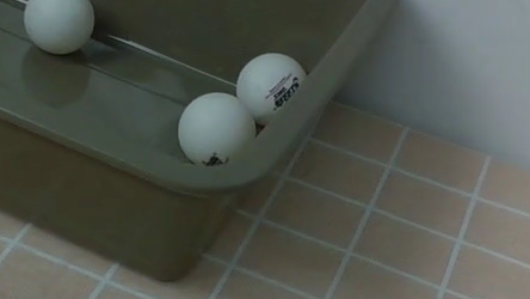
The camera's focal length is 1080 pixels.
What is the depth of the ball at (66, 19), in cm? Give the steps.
Actual size ≈ 3.9 cm
Opposite edges: (24, 19), (93, 19)
Apparent size = 93 - 24 = 69 px
Depth = focal length × actual size / apparent size = 1080 × 3.9 / 69 = 61.0 cm
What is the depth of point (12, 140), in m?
0.469
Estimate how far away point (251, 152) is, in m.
0.439
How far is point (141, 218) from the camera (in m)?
0.464
